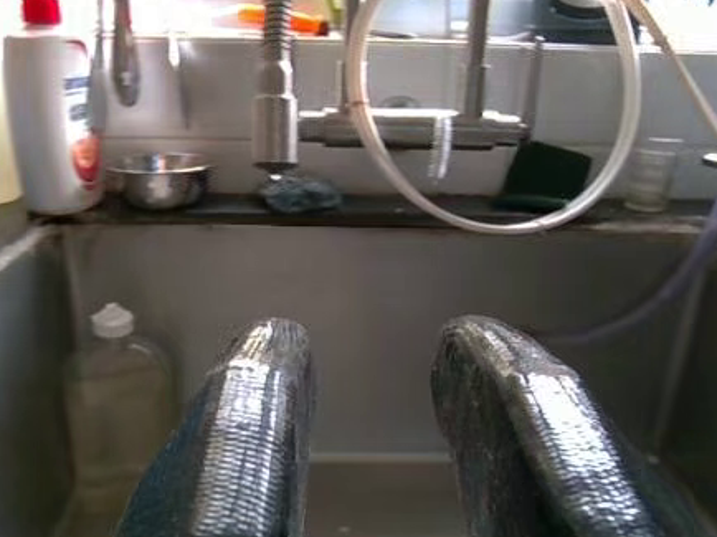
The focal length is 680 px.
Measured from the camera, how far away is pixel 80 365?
0.49 m

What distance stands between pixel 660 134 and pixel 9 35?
52.3 centimetres

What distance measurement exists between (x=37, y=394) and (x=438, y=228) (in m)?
0.32

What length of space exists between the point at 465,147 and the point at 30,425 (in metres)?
0.38

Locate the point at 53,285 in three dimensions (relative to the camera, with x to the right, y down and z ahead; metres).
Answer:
(-0.230, 0.012, 0.485)

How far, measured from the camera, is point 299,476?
0.231 feet

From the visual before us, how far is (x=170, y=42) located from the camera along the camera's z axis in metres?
0.53

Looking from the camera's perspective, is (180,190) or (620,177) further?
(620,177)

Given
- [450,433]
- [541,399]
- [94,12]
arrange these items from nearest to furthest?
[541,399] < [450,433] < [94,12]

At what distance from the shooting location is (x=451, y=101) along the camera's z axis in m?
0.55

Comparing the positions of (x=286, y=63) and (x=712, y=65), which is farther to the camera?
(x=712, y=65)

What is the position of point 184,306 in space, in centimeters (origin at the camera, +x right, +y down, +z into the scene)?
(-14.5, 3.2, 54.0)

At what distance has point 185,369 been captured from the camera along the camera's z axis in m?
0.56

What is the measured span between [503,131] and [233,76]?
0.22m

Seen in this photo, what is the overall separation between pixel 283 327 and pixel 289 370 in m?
0.01

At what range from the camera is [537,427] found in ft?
0.22

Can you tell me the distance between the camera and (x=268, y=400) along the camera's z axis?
70 millimetres

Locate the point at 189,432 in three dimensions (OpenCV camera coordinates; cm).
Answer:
(-1.7, 1.7, 6.5)

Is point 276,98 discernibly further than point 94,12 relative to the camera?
No

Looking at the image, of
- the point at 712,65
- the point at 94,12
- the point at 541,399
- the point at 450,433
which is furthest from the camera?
the point at 712,65

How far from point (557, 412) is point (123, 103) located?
52.8 cm

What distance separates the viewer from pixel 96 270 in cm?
52.2

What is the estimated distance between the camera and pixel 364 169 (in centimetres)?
55.3
